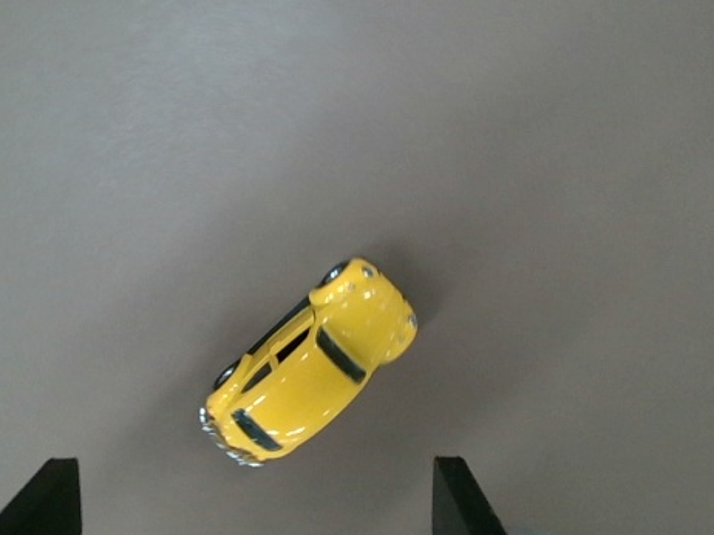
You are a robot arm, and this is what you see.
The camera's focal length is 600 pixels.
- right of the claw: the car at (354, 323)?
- Yep
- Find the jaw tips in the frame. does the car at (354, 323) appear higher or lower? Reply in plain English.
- In the frame, the car at (354, 323) appears higher than the jaw tips.
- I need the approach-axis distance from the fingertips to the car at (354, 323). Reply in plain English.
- Only counting the approach direction, the car at (354, 323) is forward of the fingertip plane by 99 mm.
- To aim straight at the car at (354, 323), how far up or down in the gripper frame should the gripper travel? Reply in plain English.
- Relative to where the jaws point in the wrist view, the car at (354, 323) is 18 mm up.
